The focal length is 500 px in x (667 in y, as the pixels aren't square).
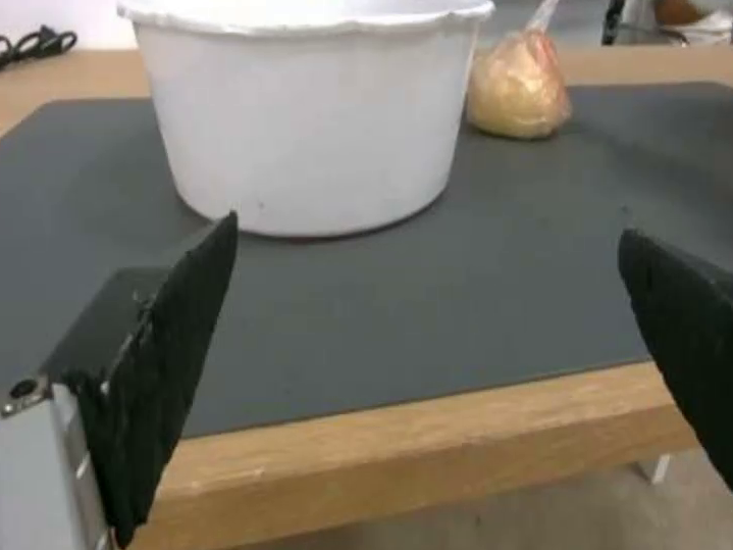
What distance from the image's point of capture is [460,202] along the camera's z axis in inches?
13.22

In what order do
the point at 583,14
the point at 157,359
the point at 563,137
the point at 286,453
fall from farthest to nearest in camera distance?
the point at 583,14 > the point at 563,137 > the point at 286,453 > the point at 157,359

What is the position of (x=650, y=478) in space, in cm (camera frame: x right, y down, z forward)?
(68.7, 36.7, 117.4)

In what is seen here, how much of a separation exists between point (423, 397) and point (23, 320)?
18.4cm

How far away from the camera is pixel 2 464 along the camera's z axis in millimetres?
69

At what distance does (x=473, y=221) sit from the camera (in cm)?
31.5

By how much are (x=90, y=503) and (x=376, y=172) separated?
0.726 feet

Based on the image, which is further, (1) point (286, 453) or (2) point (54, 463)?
(1) point (286, 453)

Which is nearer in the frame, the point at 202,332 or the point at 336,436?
the point at 202,332

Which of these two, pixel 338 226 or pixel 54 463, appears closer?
pixel 54 463

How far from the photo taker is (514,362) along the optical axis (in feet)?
0.71

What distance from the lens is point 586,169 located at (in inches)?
15.20

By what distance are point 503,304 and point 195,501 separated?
15.6 cm

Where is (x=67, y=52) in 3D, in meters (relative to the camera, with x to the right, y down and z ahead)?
(-0.416, -0.233, 0.693)

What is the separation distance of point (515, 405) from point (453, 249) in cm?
10.5

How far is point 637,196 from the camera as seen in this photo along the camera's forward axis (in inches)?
13.84

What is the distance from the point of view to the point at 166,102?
0.27 m

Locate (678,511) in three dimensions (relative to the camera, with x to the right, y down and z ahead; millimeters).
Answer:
(720, 410, 1121)

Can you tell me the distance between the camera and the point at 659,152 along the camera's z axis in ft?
1.38

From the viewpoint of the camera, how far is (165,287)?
9.8 cm

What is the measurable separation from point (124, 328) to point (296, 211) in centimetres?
19.6

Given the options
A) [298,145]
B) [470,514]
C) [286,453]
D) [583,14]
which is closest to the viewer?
[286,453]

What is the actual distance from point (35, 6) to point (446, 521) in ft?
3.37
